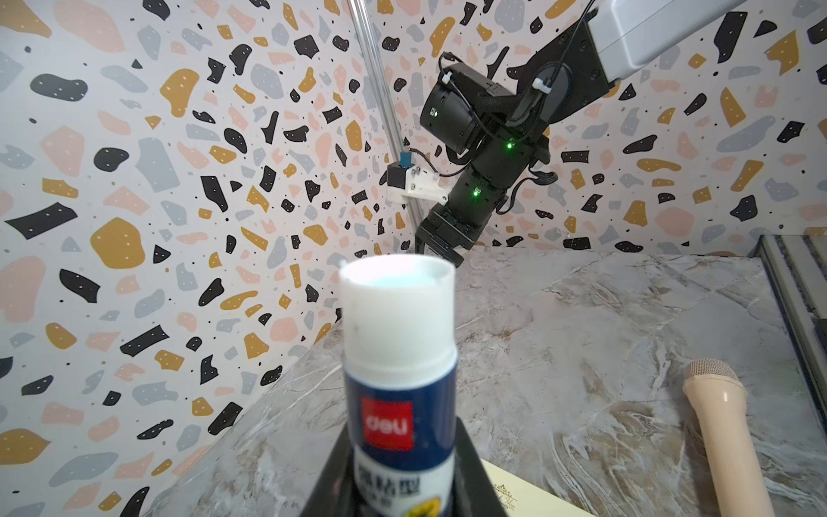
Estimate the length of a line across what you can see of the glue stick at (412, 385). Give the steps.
True size: about 2.2 cm
Edge pixels: (345, 388), (455, 384)
Size in pixels = sqrt((455 - 345)^2 + (388 - 384)^2) = 110 px
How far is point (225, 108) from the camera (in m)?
0.496
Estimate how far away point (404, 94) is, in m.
0.742
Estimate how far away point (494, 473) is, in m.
0.341
